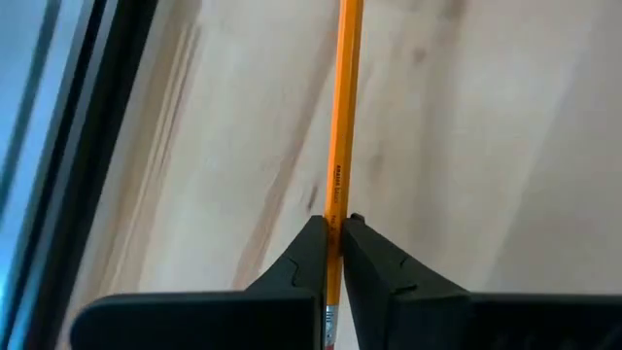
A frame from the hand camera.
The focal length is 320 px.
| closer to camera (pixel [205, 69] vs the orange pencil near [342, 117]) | The orange pencil near [342, 117]. |
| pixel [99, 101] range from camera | 148 millimeters. |
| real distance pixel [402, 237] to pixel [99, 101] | 150 millimeters. |
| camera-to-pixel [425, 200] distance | 119 millimeters. |
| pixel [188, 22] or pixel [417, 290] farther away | Pixel [188, 22]. |
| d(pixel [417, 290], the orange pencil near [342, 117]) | 54 millimeters. |
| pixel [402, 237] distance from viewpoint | 121 millimeters. |
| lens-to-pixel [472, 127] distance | 115 millimeters. |
